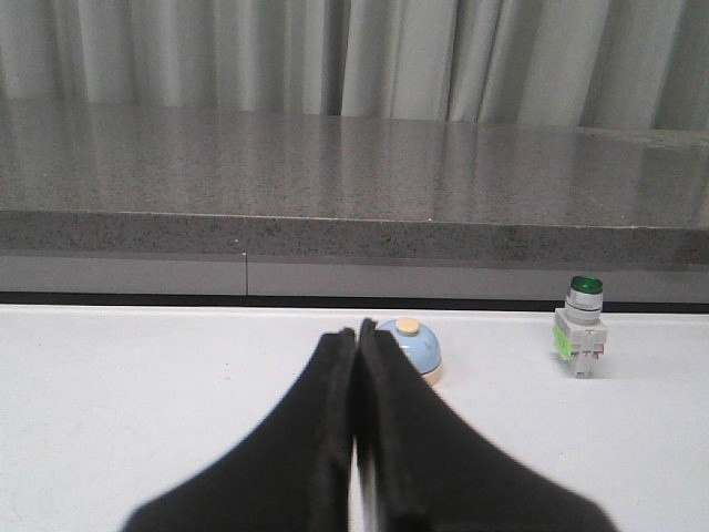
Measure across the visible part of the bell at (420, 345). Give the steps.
Physical size ≈ 5.3 cm
Opposite edges: (397, 319), (440, 368)
Size in pixels = √((440 - 397)² + (368 - 319)²) = 65 px
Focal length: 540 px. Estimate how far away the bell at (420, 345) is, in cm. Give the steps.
Distance from the camera = focal length × physical size / size in pixels = 540 × 5.3 / 65 = 44.0 cm
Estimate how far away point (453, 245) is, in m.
0.52
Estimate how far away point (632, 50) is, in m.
1.16
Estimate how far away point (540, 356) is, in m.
0.48
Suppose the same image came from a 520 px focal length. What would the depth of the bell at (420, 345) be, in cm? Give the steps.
Distance from the camera = focal length × physical size / size in pixels = 520 × 5.3 / 65 = 42.4 cm
